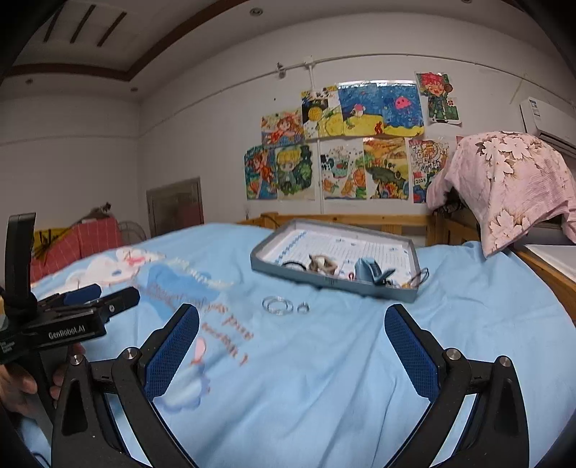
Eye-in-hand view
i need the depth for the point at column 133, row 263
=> 0.436m
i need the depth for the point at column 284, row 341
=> 0.275m
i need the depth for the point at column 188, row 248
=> 0.538m
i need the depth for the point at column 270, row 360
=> 0.231m
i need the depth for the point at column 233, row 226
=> 0.670m
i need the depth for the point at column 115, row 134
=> 1.735m
